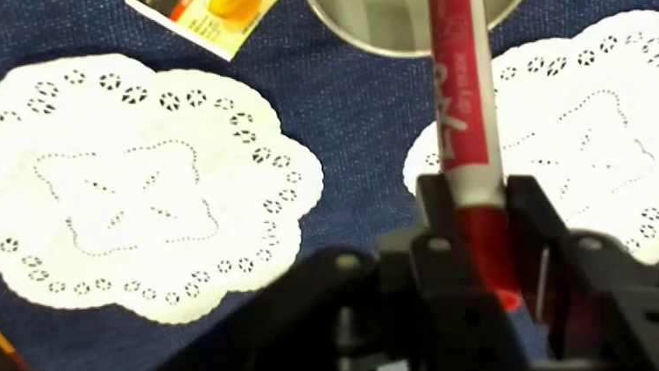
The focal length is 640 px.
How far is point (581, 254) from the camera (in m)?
0.124
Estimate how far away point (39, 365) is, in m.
0.525
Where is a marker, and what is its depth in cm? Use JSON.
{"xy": [463, 74], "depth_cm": 18.2}
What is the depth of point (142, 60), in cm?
35.8
